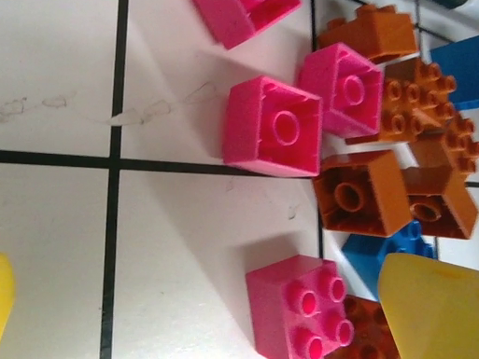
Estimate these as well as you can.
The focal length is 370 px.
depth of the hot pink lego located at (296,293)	12.9 cm
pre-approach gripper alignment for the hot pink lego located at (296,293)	3.6 cm to the right and 3.4 cm down
